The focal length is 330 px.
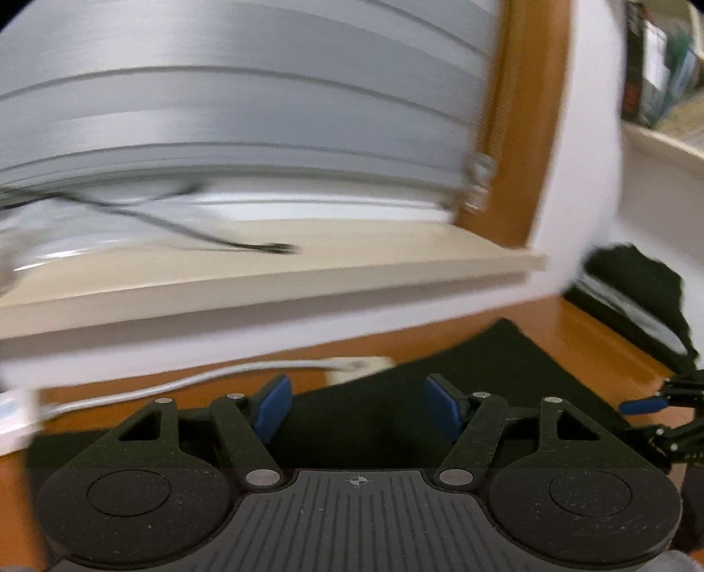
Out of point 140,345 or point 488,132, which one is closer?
point 140,345

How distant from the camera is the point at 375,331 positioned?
402 mm

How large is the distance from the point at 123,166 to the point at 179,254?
11.3 cm

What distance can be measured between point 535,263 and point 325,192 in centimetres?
33.7

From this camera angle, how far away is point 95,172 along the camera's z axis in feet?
0.705

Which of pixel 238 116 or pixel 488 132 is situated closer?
pixel 238 116

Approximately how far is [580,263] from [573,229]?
5.92 inches

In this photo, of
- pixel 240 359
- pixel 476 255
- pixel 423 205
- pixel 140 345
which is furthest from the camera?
pixel 423 205

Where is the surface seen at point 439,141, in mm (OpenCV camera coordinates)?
(108, -219, 408)

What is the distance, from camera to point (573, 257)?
65.1 centimetres

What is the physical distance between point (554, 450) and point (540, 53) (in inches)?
20.05

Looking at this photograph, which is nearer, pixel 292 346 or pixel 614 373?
pixel 292 346

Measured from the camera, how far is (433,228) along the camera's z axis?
463mm

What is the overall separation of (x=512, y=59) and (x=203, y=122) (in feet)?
1.393

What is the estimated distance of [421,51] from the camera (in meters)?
0.323

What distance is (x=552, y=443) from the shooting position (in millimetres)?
67

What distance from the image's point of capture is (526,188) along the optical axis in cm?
41.4

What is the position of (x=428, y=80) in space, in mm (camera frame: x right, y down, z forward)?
(88, -285, 351)

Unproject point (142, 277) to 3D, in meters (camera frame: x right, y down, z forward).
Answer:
(-0.159, -0.018, 0.204)

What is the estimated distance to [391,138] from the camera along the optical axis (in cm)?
37.1

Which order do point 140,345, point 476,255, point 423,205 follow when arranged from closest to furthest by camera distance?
1. point 140,345
2. point 476,255
3. point 423,205

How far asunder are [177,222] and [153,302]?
0.094 m

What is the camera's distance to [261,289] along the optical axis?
0.250m
